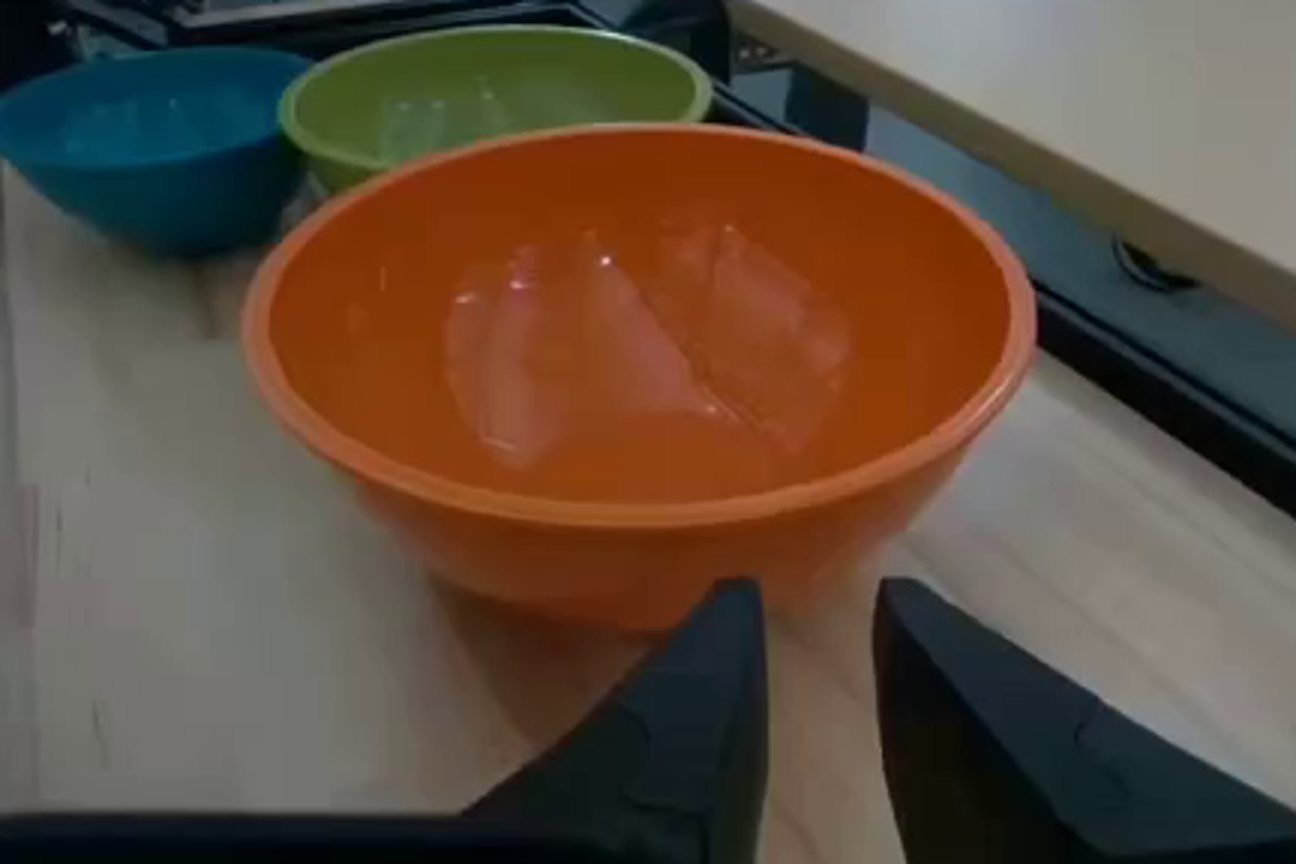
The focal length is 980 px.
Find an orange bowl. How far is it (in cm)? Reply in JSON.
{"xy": [640, 358], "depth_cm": 37.1}
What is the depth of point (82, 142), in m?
0.503
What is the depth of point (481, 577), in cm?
23.8
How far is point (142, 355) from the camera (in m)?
0.406
